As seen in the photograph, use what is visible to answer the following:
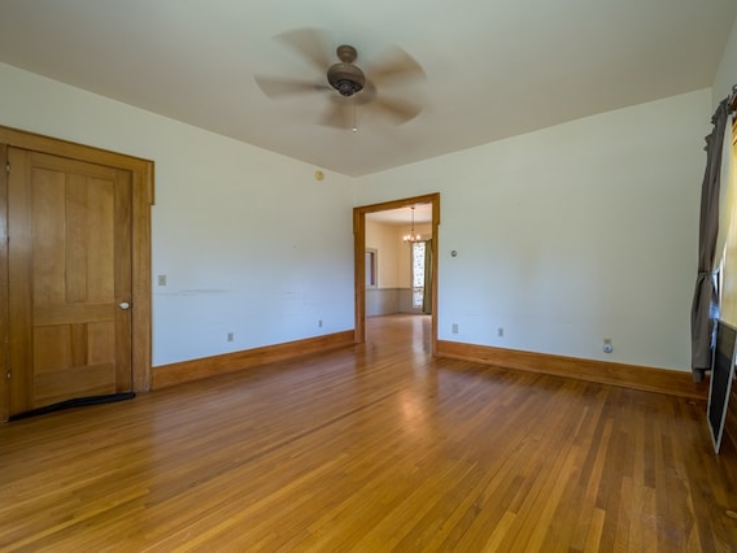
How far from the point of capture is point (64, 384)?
2.99m

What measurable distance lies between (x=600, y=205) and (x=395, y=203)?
9.06 ft

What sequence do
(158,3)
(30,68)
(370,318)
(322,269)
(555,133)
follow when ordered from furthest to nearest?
1. (370,318)
2. (322,269)
3. (555,133)
4. (30,68)
5. (158,3)

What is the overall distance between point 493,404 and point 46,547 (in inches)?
121

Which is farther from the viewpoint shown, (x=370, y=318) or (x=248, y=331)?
(x=370, y=318)

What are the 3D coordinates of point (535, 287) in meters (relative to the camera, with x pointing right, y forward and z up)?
(2.04, 4.18, -0.14)

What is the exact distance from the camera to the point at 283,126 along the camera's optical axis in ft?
12.5

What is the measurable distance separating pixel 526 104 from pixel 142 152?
4.03 metres

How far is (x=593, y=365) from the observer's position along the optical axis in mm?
3791

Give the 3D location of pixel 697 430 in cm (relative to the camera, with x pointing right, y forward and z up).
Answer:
(248, 262, -116)

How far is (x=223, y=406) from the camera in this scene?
118 inches

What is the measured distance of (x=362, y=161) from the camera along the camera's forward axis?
5.11m

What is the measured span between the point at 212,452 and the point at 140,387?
70.1 inches

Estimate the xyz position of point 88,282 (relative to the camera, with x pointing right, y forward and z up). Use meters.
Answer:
(-2.75, 3.13, -0.06)

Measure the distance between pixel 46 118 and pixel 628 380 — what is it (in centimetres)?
618

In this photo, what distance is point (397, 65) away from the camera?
2.70 m

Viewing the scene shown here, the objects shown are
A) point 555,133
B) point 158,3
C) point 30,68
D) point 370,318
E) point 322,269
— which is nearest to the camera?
point 158,3

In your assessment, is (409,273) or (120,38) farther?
(409,273)

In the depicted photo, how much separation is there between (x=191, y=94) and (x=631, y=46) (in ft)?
12.2

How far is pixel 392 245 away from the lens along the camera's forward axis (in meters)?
10.9

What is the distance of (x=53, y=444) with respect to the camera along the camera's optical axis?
2286 mm

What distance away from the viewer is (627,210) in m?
3.61

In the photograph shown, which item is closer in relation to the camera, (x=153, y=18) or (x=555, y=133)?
(x=153, y=18)
